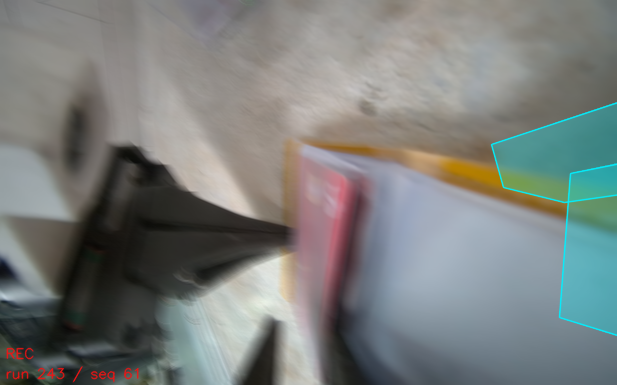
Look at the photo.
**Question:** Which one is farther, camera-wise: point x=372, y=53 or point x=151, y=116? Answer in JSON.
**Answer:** {"answer": "point x=151, y=116"}

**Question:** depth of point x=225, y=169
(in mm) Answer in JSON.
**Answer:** {"answer_mm": 215}

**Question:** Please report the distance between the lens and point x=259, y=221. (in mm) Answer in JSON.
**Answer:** {"answer_mm": 125}

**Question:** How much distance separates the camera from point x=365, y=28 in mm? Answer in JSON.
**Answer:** {"answer_mm": 90}

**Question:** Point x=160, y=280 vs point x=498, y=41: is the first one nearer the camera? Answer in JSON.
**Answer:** {"answer": false}

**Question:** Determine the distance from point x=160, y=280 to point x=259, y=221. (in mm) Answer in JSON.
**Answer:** {"answer_mm": 54}

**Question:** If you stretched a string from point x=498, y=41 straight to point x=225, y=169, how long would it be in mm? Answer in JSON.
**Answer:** {"answer_mm": 200}

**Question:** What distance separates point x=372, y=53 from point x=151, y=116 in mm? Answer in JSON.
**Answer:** {"answer_mm": 482}

